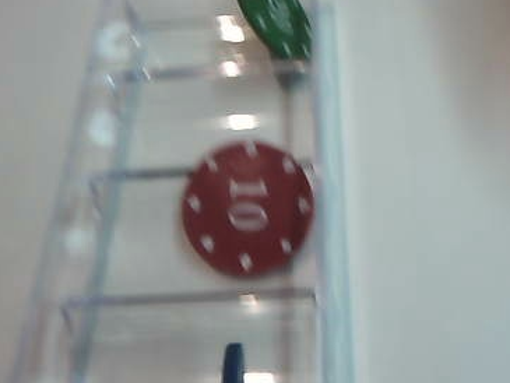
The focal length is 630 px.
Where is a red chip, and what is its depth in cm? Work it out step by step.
Pixel: (249, 194)
Endpoints: (220, 271), (274, 146)
Span in pixels = √((274 - 220)² + (271 - 146)²) = 136 px
Physical span ≈ 4.2 cm
Depth = focal length × physical span / span in pixels = 630 × 4.2 / 136 = 19.5 cm
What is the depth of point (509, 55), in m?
0.22
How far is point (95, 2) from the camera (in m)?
0.27
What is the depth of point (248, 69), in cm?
23.3
